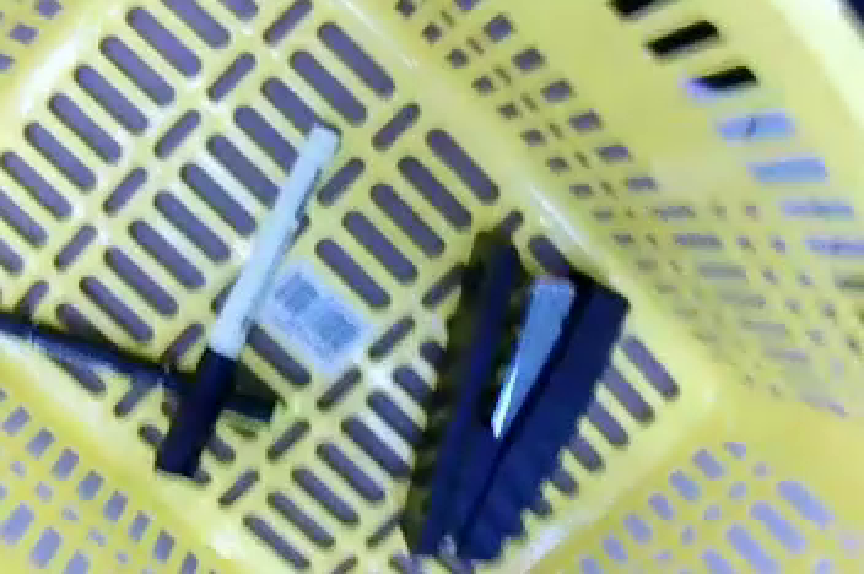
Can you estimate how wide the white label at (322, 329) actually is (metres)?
around 0.038 m
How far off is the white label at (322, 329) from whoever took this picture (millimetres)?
around 320 mm
